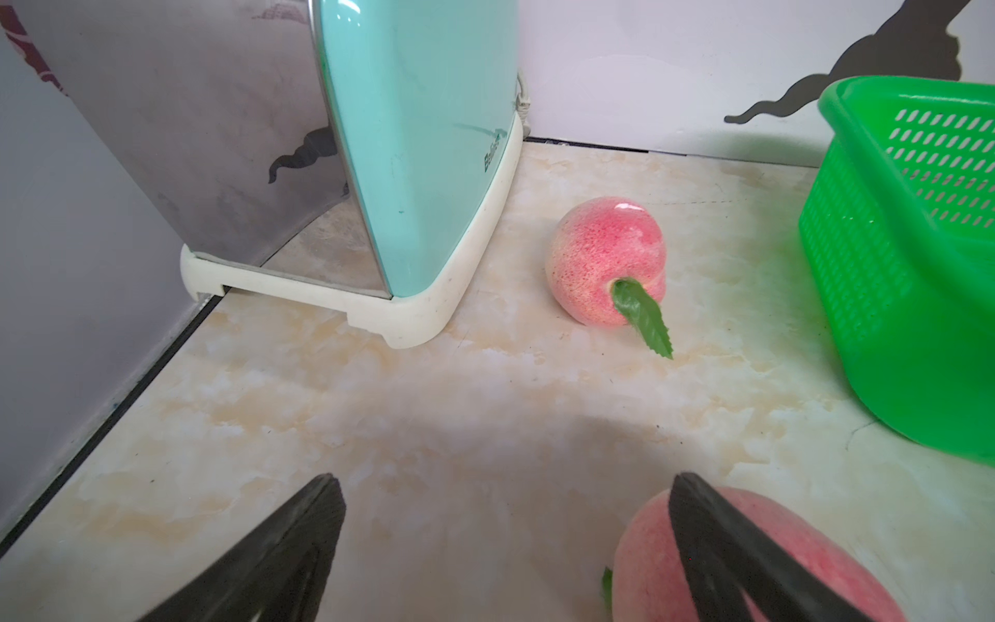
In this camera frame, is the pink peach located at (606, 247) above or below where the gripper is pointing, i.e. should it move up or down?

up

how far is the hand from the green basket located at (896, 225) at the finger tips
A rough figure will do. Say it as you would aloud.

nineteen centimetres

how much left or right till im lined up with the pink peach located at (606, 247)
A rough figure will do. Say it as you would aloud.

right by six centimetres

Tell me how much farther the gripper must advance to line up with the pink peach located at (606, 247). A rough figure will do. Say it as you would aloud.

eleven centimetres

